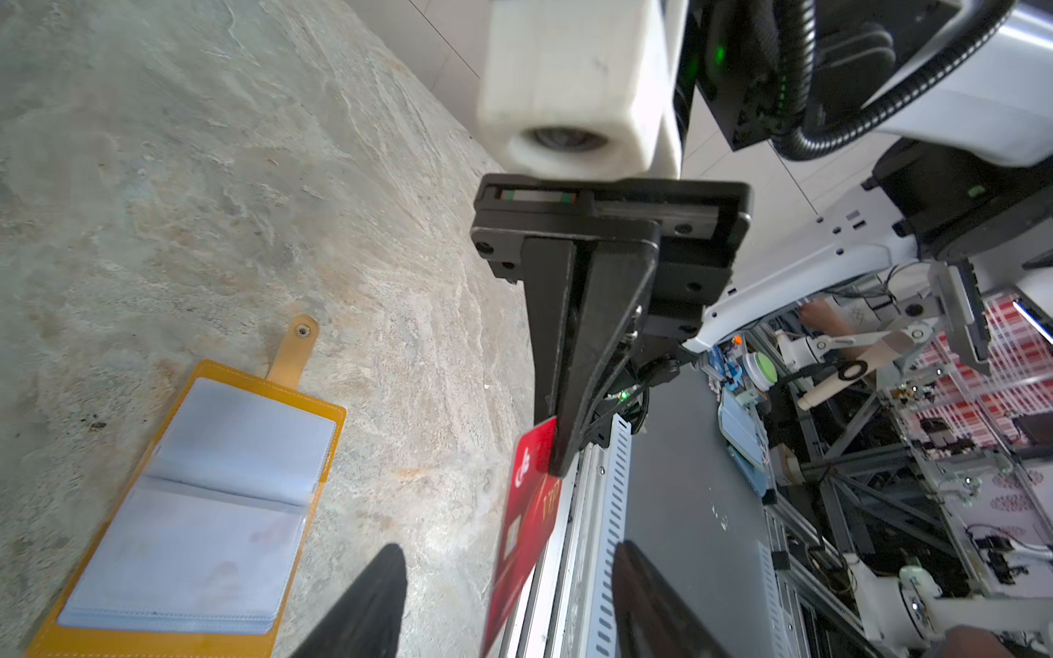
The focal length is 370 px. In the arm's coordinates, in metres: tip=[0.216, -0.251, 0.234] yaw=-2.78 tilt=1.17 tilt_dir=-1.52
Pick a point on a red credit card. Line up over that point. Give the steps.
Red credit card: pixel (513, 549)
Spot straight below the gripper: (494, 565)
Gap right in the image: about 0.010 m
Gap up in the image: about 0.004 m
Image right, in the arm's axes = (cos(yaw), sin(yaw)) = (cos(-2.78), sin(-2.78)) = (-0.935, -0.354)
Image up, in the arm's axes = (-sin(yaw), cos(yaw)) = (0.354, -0.935)
Move = gap right * image right + gap up * image up = 0.010 * (-0.935, -0.354) + 0.004 * (0.354, -0.935) = (-0.008, -0.007) m
New position = tip + move = (0.216, -0.251) + (-0.008, -0.007) = (0.208, -0.258) m
Length of the move = sqrt((-0.008)^2 + (-0.007)^2) = 0.011 m
Lined up to begin with (within 0.02 m)? 0.011 < 0.02, so yes
